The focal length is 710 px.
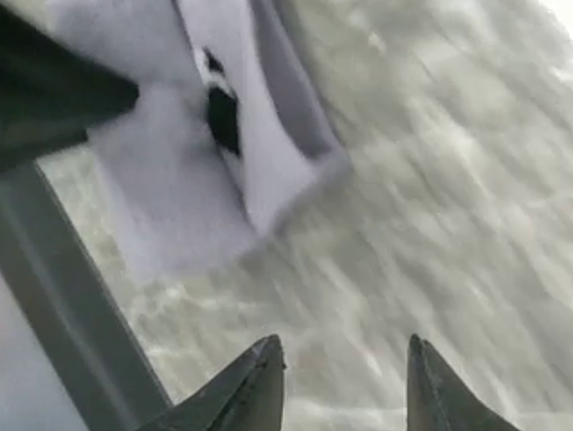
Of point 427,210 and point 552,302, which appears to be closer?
point 552,302

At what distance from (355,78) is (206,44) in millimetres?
69

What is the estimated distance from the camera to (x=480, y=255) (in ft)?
0.76

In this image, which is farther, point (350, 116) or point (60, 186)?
point (60, 186)

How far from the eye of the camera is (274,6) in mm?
269

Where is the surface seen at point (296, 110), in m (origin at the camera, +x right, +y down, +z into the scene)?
(0.004, -0.039, 0.270)

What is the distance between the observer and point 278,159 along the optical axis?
0.884ft

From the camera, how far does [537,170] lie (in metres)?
0.21

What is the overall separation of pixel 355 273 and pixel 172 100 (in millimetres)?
99

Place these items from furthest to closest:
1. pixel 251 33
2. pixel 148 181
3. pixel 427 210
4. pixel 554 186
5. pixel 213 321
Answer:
pixel 213 321 > pixel 148 181 > pixel 251 33 > pixel 427 210 > pixel 554 186

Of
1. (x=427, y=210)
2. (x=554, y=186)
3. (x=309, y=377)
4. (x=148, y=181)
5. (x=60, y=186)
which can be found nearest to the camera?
(x=554, y=186)

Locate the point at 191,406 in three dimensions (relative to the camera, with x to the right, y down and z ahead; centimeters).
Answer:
(-1.4, 2.8, 10.5)

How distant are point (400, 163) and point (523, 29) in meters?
0.06

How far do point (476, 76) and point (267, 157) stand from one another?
0.293ft

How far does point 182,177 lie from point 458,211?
112mm

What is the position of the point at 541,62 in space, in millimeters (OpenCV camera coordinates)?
(73, -44, 199)

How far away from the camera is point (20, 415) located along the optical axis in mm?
596

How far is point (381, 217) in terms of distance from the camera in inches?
10.19

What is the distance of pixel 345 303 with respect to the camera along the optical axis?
0.28 meters

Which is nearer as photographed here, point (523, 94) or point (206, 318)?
point (523, 94)

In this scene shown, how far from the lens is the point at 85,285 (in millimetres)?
446

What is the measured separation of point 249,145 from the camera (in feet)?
0.92

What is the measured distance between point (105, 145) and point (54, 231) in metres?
0.18
